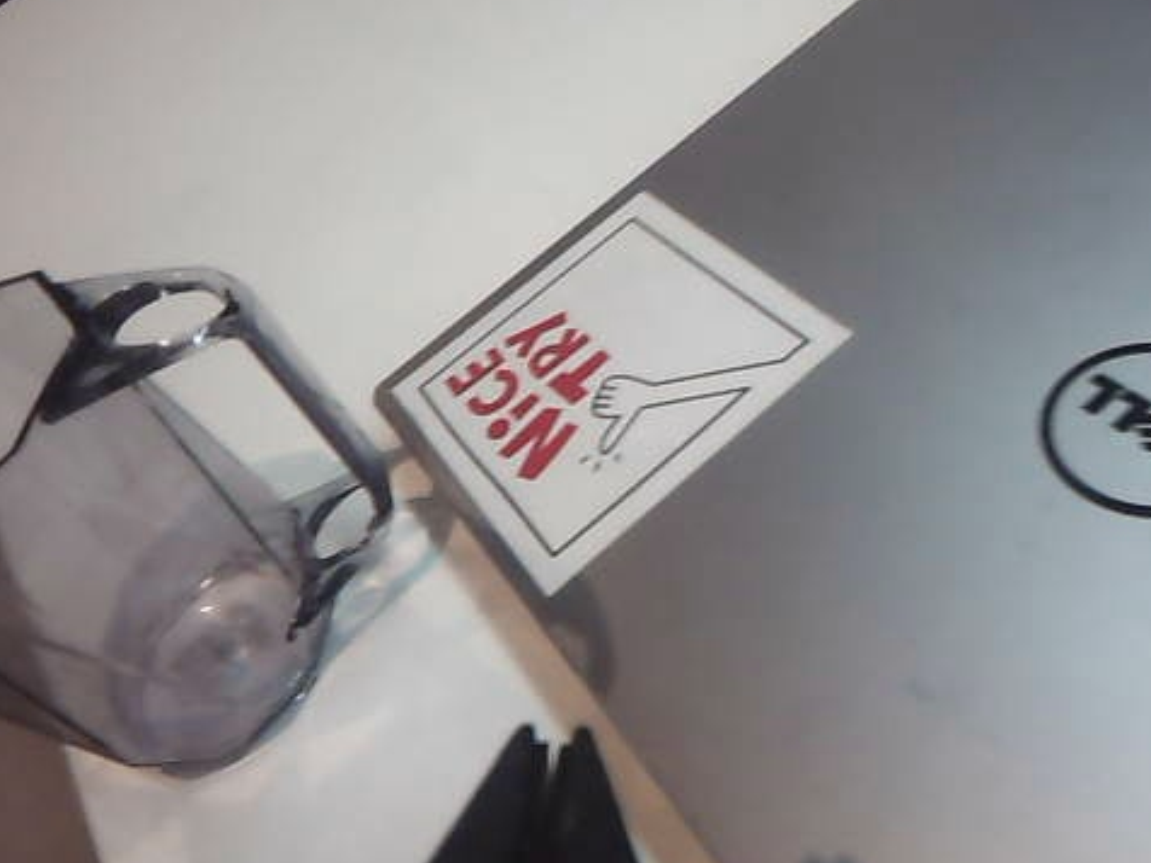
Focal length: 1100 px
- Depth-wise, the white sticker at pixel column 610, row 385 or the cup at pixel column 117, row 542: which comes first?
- The cup
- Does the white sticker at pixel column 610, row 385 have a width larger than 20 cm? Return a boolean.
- False
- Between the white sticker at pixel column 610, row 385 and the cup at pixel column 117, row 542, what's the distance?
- 113 mm
